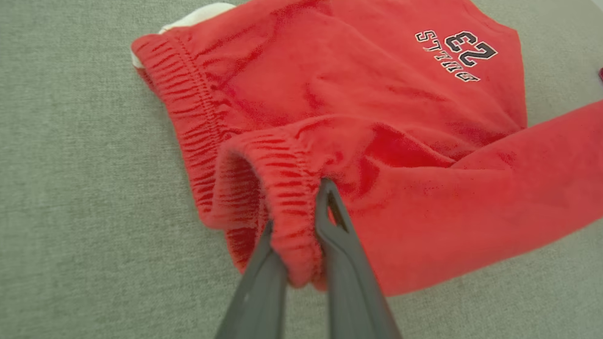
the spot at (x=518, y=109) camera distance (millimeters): 228
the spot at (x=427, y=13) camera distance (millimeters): 244
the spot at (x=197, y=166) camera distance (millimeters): 132
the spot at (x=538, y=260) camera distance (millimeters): 197
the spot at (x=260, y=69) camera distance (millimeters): 161
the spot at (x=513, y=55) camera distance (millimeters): 249
